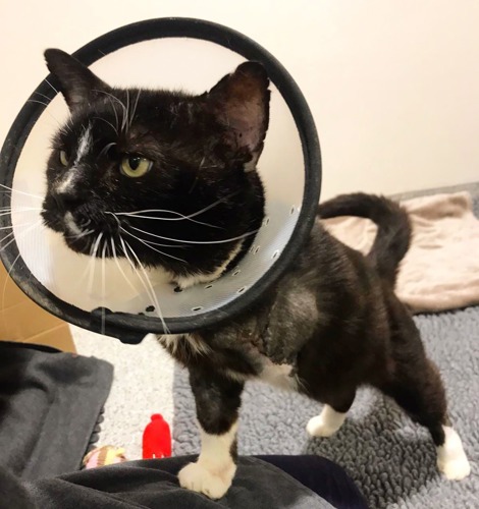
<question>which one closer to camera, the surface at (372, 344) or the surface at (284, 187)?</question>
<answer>the surface at (284, 187)</answer>
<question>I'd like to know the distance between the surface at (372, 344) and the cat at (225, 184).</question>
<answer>~7.9 inches</answer>
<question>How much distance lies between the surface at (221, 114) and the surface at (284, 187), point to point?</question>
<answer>~2.7 inches</answer>
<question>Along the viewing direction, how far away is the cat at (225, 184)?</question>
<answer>~23.3 inches</answer>
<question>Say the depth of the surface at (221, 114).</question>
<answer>~23.0 inches</answer>
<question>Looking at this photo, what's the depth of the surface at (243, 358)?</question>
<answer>~25.3 inches</answer>
